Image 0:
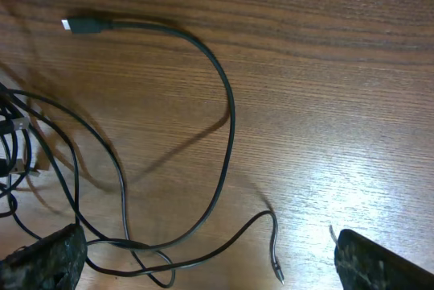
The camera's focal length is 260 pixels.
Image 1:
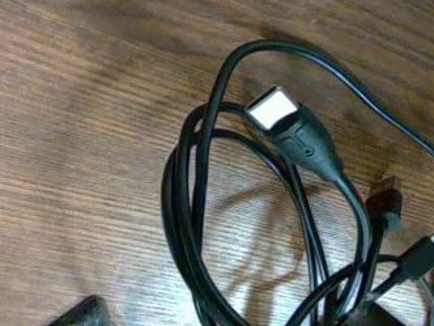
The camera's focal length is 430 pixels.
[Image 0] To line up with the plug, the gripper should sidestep left.
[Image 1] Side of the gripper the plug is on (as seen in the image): right
